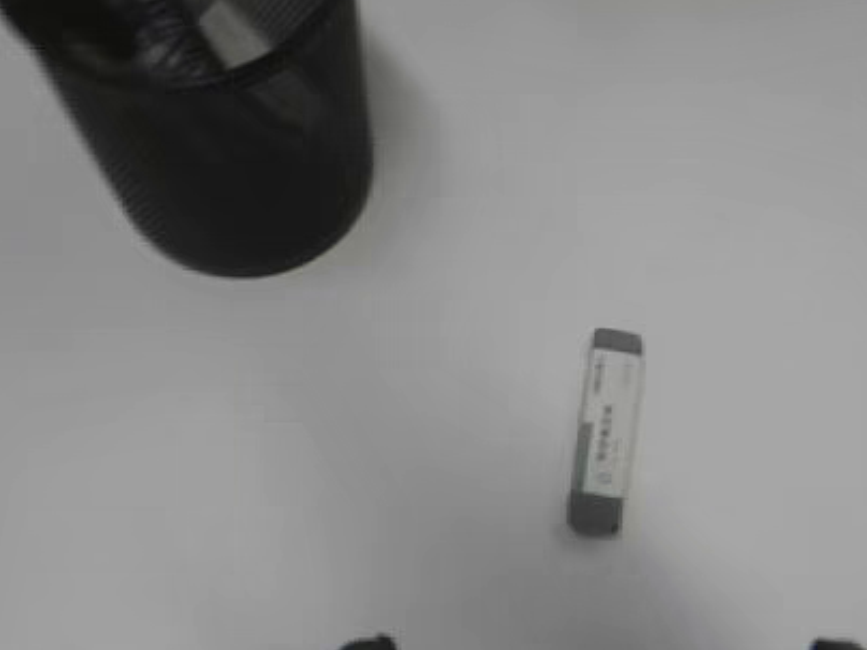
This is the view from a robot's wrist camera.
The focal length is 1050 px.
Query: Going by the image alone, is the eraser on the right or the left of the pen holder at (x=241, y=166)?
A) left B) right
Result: B
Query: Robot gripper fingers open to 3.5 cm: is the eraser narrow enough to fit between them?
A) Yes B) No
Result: A
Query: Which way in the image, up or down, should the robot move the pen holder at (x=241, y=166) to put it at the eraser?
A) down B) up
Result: A
